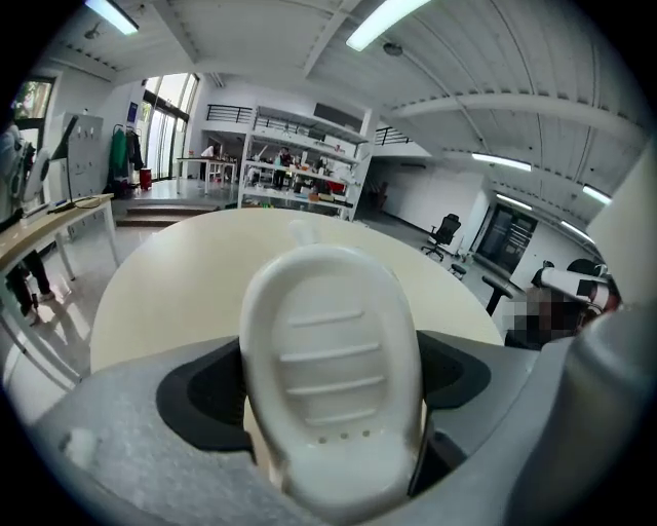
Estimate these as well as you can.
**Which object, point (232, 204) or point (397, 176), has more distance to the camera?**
Point (397, 176)

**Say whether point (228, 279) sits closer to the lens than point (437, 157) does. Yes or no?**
Yes

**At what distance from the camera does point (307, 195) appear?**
2.37 metres

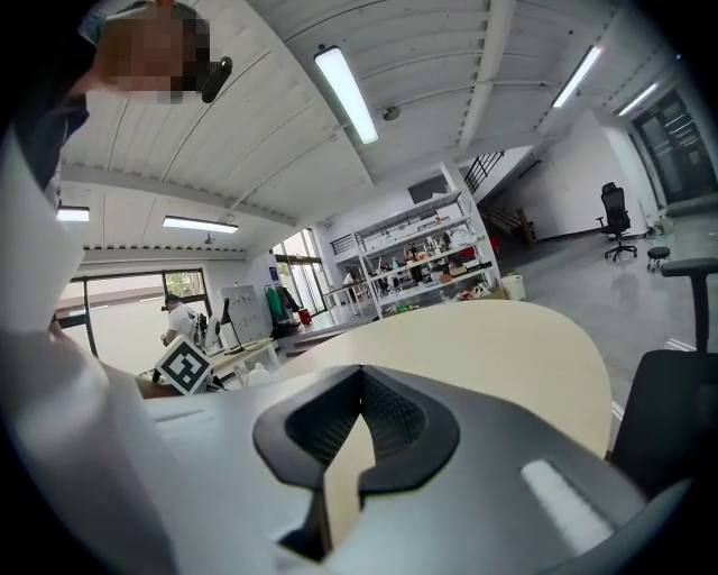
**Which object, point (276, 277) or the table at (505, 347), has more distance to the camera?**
Point (276, 277)

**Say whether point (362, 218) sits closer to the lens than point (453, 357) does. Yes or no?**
No

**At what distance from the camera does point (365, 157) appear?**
2.27 metres

